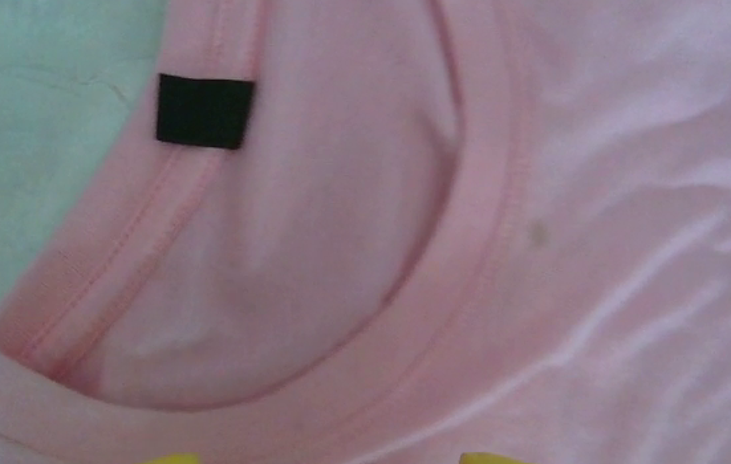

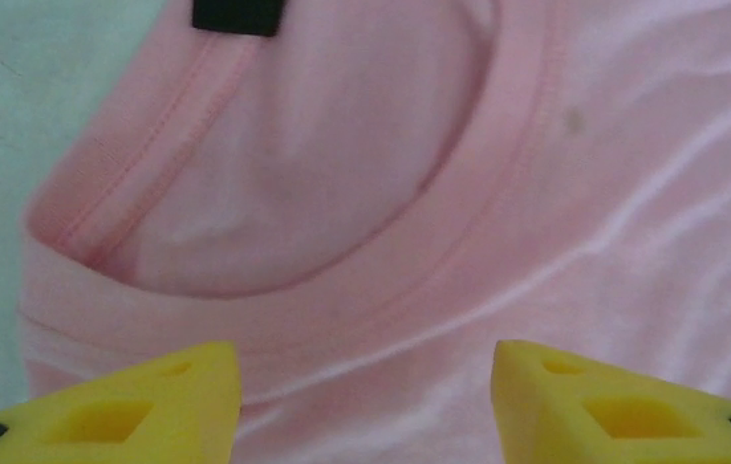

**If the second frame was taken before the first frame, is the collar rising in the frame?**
no

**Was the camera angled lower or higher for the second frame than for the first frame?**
lower

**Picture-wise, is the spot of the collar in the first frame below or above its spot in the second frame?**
below

